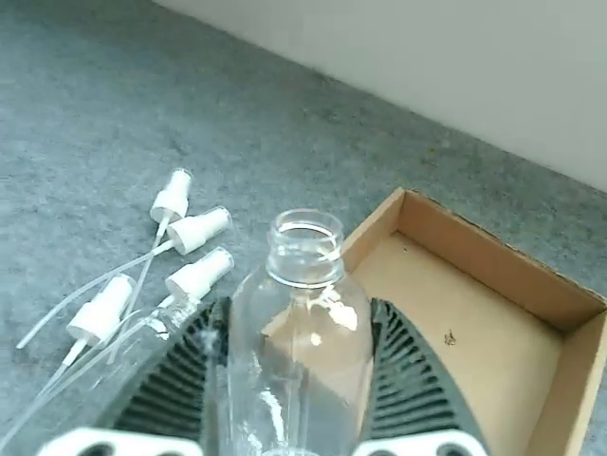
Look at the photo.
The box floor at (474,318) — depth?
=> Roughly 28.9 centimeters.
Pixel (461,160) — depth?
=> Roughly 40.1 centimeters.
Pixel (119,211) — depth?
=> Roughly 31.1 centimeters.
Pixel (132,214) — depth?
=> Roughly 31.1 centimeters.
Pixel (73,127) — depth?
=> Roughly 36.2 centimeters.
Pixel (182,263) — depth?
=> Roughly 28.9 centimeters.
